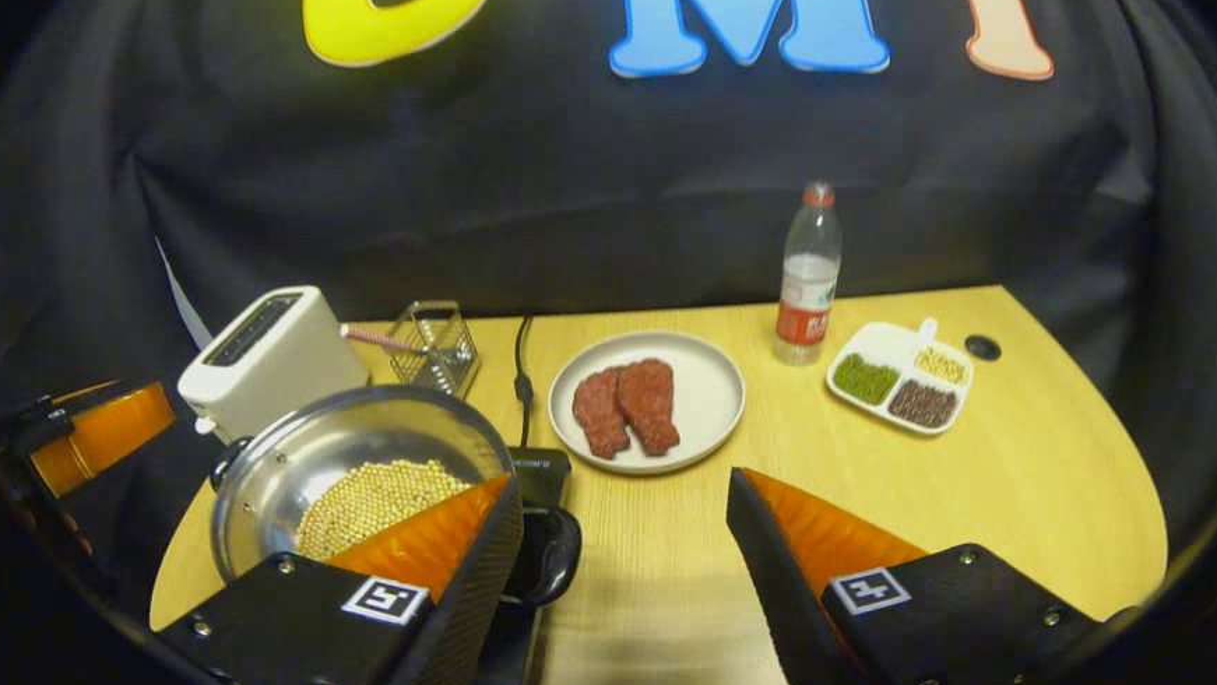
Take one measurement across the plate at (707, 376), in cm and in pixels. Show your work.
Physical size ~ 20.8 cm
Edges: (548, 403), (745, 403)
Size in the image = 745 - 548 = 197 px
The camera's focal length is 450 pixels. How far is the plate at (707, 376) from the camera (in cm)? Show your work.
Distance = focal length * physical size / size in the image = 450 * 20.8 / 197 = 47.5 cm
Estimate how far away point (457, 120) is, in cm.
49.8
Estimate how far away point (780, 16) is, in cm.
40.2
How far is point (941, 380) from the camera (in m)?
0.398
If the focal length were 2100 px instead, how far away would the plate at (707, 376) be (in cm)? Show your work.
Distance = focal length * physical size / size in the image = 2100 * 20.8 / 197 = 221.7 cm
